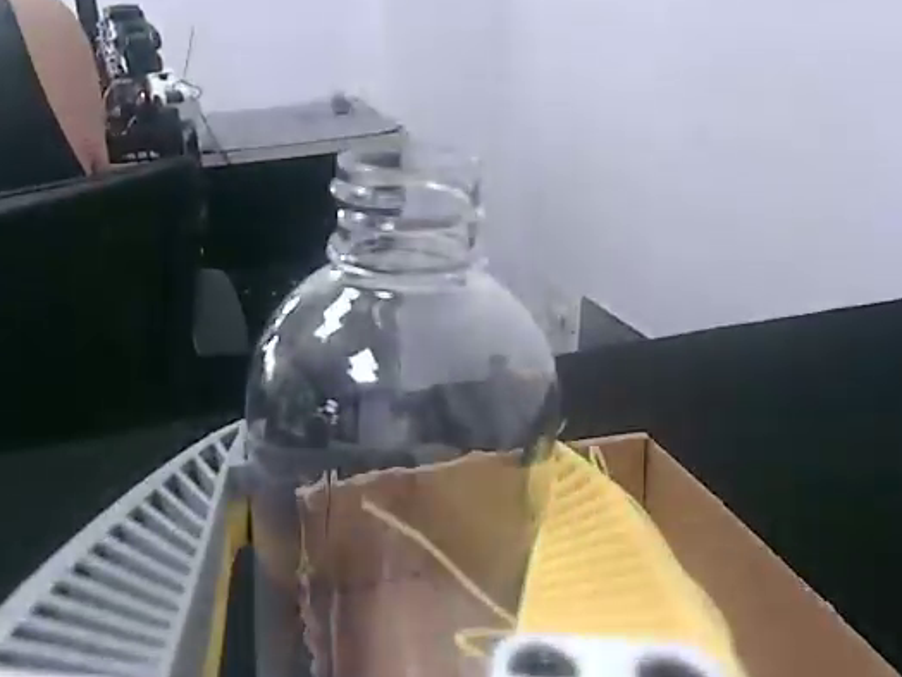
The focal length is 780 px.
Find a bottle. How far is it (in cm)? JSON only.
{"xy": [400, 360], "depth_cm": 9.7}
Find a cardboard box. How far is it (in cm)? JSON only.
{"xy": [809, 664], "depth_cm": 24.6}
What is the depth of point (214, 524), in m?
0.102
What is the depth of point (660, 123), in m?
1.195
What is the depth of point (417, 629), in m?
0.102
